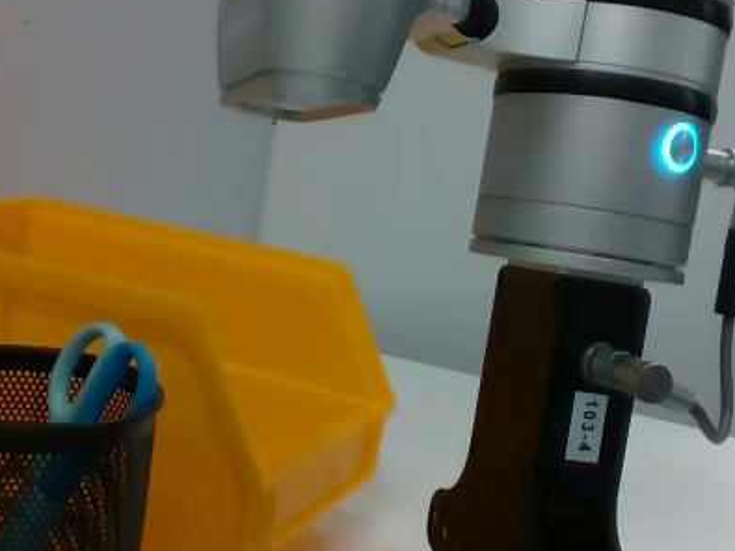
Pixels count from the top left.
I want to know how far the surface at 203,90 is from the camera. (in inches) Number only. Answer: 31.6
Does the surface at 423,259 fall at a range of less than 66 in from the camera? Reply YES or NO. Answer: YES
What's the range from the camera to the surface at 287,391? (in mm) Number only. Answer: 539
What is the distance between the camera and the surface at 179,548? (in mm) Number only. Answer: 429
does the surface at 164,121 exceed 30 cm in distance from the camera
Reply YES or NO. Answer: YES
